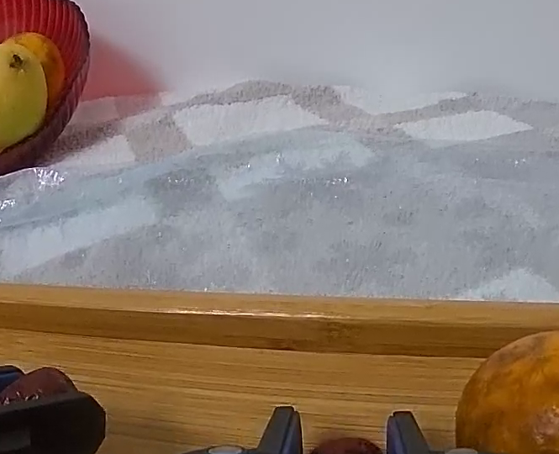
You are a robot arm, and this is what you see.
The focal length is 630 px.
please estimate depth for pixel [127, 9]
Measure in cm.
Depth: 53 centimeters.

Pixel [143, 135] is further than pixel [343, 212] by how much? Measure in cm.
Close to 13 centimeters.

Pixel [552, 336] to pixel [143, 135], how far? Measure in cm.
Around 35 centimeters.

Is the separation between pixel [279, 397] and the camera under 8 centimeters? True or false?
false

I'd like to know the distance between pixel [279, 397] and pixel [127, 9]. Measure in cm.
44 centimeters or so.

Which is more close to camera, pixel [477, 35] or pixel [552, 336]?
Pixel [552, 336] sits closer.

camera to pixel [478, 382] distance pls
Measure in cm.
The camera is 15 centimeters from pixel [478, 382].

